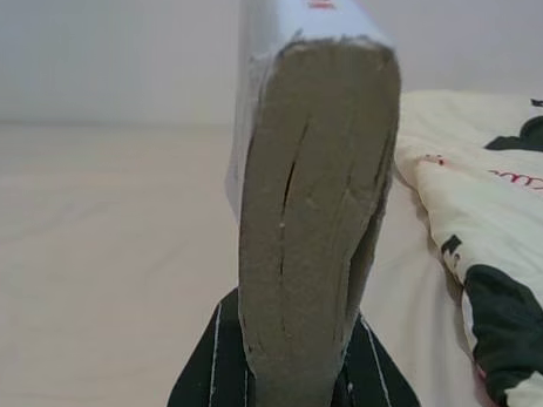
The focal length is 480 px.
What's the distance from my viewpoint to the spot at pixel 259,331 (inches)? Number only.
2.6

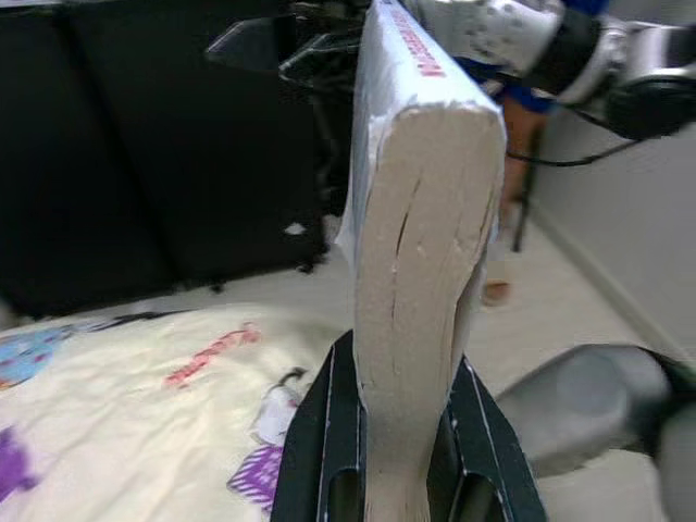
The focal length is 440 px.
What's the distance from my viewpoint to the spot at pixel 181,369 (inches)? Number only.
23.1

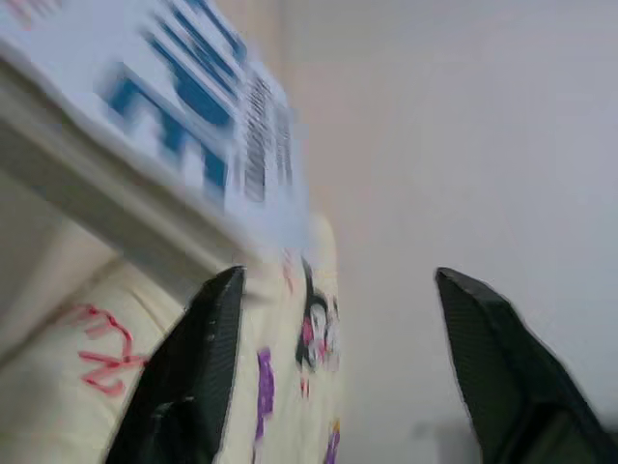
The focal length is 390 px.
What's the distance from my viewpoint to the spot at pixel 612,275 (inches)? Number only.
32.3

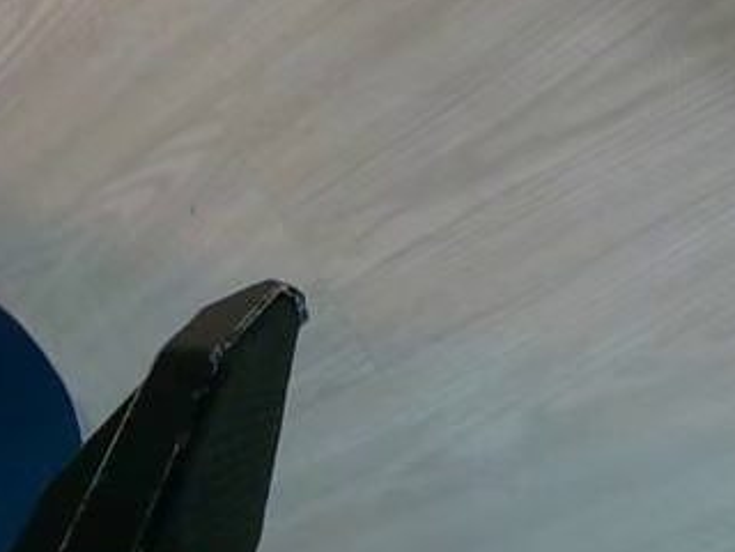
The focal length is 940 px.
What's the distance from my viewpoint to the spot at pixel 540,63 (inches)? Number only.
19.9

